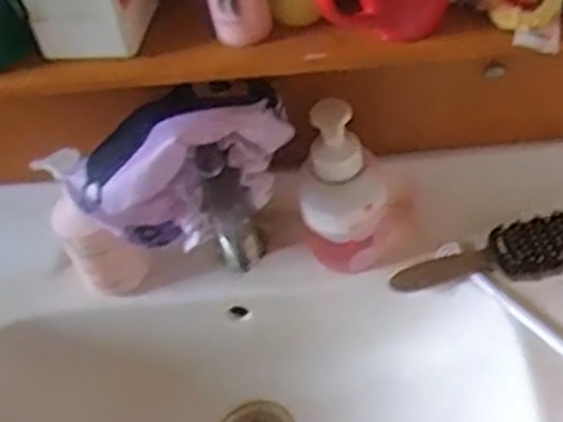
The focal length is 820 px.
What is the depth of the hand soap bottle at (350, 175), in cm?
78.4
